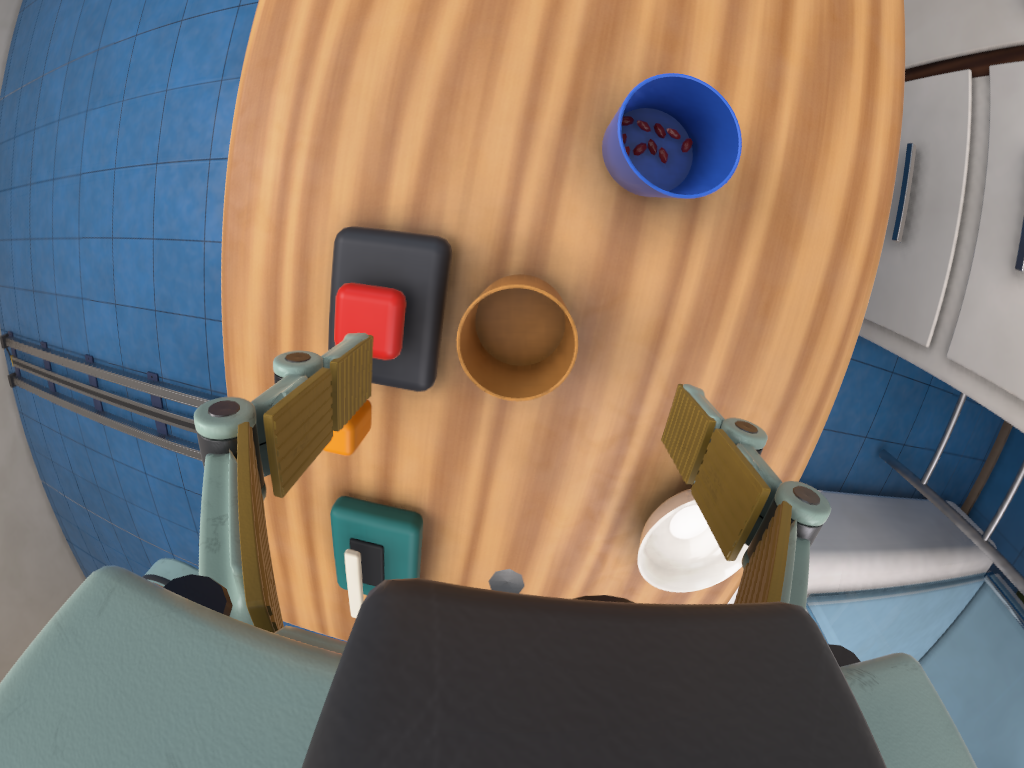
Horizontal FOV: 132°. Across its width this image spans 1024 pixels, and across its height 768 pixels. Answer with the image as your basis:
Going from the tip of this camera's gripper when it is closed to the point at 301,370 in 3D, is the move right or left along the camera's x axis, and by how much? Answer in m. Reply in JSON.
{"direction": "left", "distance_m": 0.085}

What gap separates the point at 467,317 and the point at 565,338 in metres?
0.076

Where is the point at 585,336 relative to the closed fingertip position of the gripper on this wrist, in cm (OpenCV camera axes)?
(5.2, -4.3, 13.2)

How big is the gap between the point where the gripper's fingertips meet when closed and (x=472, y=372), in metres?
0.090

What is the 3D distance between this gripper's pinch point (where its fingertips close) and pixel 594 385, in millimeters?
159

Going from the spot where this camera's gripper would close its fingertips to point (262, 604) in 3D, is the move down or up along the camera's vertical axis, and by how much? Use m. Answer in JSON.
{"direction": "down", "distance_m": 0.033}

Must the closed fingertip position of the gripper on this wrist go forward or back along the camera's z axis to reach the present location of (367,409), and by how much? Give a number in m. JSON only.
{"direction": "forward", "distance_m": 0.076}

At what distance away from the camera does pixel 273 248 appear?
0.320 m

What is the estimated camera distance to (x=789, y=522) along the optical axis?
108mm

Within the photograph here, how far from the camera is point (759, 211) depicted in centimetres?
29.0

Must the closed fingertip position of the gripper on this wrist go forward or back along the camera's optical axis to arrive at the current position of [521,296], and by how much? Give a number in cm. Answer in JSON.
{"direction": "forward", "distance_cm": 11.4}

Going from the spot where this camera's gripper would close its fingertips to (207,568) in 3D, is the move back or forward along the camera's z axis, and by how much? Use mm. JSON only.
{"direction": "back", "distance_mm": 131}

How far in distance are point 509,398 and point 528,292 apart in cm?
8.2

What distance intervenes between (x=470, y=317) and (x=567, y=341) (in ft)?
0.227

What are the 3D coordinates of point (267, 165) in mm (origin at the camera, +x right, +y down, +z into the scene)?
(-200, -178, 294)

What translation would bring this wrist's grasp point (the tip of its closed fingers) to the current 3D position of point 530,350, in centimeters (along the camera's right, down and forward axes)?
(0.9, -3.1, 12.9)

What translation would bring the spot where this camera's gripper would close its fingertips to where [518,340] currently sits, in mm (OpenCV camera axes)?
(0, -39, 126)

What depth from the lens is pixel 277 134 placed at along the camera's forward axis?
0.932 feet

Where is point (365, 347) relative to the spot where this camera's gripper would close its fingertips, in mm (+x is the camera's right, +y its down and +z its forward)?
(-73, -23, -8)

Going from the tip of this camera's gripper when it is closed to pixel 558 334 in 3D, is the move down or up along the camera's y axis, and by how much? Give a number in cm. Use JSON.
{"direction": "up", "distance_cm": 4.3}
